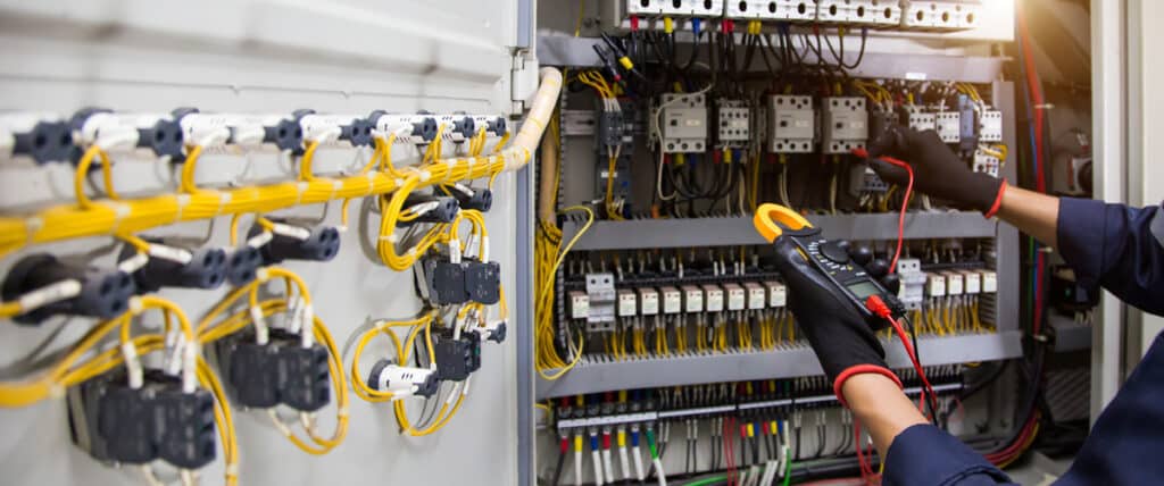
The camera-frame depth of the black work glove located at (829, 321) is 0.910m.
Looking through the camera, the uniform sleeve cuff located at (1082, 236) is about 1.114m away.
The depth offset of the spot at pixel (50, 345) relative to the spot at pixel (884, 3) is -0.658m.
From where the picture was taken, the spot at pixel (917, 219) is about 1.435m away.
